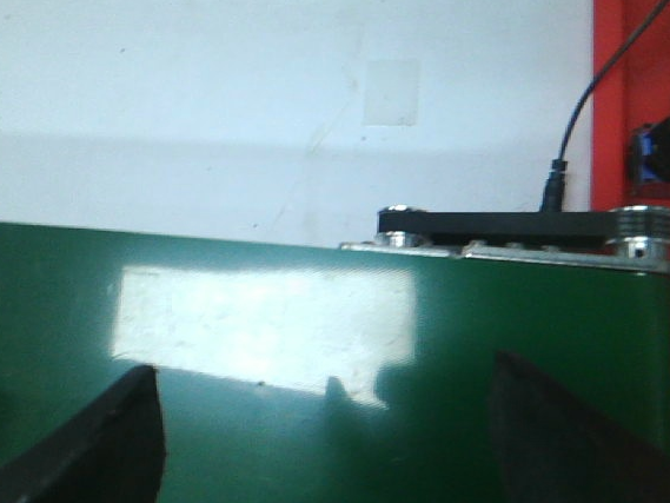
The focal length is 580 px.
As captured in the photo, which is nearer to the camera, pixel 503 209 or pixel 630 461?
pixel 630 461

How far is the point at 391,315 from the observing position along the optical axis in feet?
0.76

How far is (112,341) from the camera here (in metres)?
0.25

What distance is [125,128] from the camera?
350 mm

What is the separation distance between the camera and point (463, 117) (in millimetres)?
320

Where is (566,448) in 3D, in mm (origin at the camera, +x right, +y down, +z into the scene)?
(33, 28, 84)

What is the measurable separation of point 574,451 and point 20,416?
237 millimetres

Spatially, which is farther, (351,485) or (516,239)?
(516,239)

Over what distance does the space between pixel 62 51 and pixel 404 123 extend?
0.742 ft

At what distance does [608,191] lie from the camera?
0.27 metres

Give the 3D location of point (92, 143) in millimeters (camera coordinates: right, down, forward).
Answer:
(-148, -66, 351)

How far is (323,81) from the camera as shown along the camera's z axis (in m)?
0.34

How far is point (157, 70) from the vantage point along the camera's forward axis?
0.36 m

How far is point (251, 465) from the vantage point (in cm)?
22.7

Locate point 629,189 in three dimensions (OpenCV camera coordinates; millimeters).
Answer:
(138, -29, 278)

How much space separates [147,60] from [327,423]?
0.837 feet

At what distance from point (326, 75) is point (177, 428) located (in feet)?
0.69

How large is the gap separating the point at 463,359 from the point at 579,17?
0.21 m

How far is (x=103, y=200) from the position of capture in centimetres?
34.0

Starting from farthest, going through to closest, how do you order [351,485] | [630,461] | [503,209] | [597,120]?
[503,209]
[597,120]
[351,485]
[630,461]

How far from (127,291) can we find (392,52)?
201 mm

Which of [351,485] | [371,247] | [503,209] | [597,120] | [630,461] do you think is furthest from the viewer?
[503,209]

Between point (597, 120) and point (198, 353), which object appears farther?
point (597, 120)
